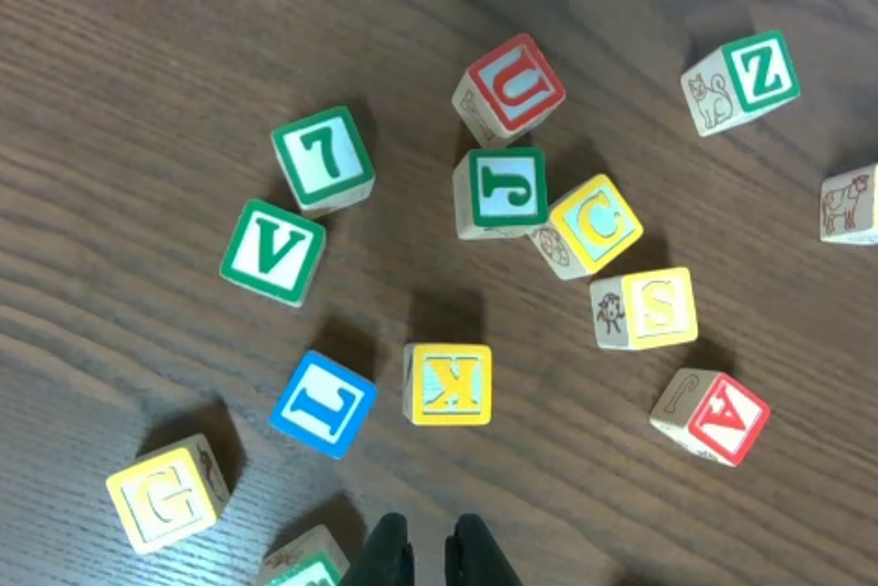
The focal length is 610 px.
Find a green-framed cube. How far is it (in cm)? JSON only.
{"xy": [322, 157], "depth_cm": 21.9}
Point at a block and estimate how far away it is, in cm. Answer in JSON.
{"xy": [508, 93], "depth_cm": 23.0}
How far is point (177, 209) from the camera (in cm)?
24.0
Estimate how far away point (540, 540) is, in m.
0.26
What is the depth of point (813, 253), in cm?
28.5
